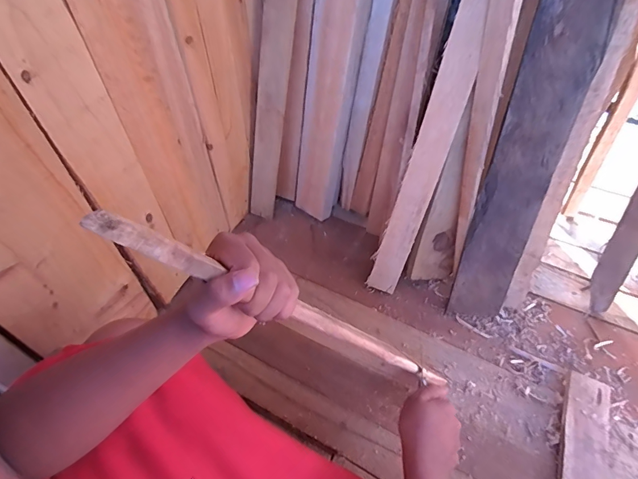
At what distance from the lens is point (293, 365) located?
67.7cm

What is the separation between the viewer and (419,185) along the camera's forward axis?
68.3 cm

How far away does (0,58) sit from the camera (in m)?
0.364

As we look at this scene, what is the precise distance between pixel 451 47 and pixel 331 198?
41.5 cm

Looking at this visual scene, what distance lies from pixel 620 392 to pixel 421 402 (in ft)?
1.373

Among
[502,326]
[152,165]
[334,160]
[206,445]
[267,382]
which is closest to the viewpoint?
[206,445]

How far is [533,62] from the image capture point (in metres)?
0.542

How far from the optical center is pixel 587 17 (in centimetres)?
51.2

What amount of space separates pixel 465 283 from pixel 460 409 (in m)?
0.223

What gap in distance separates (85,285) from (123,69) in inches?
12.39

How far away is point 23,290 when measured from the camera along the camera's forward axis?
18.47 inches

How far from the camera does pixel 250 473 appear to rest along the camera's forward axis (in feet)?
1.386

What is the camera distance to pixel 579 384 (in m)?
0.647

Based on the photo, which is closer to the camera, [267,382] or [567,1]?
[567,1]

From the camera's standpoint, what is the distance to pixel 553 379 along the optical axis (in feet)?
2.221

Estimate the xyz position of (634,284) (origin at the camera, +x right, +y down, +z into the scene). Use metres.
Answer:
(0.651, 0.094, 0.813)

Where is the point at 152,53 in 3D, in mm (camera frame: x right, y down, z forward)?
(-233, -259, 519)

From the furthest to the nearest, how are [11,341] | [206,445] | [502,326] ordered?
[502,326], [11,341], [206,445]

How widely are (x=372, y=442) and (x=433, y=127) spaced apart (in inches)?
20.46

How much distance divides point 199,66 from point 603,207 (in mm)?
977

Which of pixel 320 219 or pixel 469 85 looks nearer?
pixel 469 85

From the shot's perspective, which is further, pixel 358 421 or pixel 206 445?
pixel 358 421

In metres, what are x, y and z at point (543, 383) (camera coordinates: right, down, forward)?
(0.389, 0.251, 0.670)
